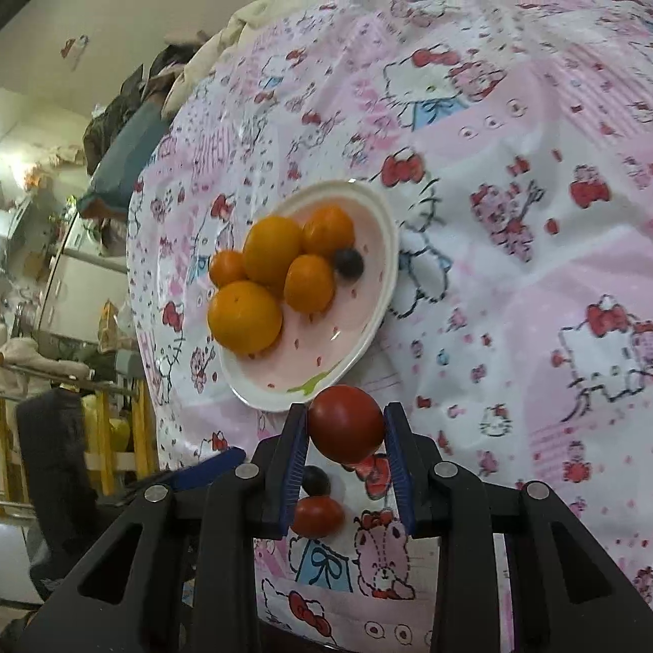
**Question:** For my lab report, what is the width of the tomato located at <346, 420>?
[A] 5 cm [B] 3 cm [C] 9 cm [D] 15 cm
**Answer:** B

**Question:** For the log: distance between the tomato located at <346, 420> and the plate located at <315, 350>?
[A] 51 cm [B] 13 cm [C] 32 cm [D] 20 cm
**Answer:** B

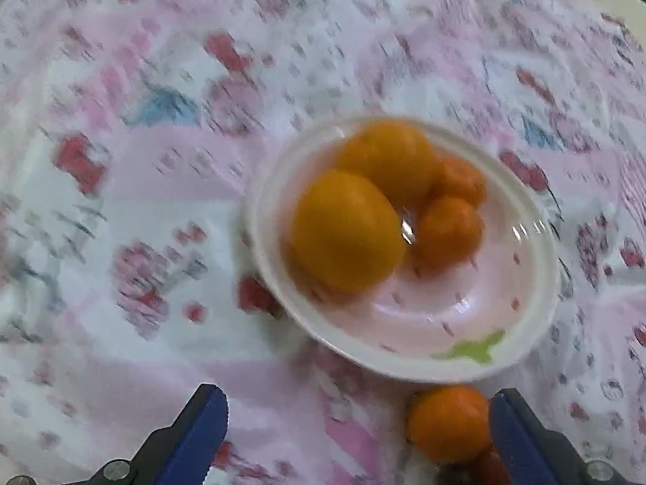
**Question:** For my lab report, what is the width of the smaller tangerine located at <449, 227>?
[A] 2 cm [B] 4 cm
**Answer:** B

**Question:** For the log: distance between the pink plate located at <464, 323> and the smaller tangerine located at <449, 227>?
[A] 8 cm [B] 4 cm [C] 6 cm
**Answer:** C

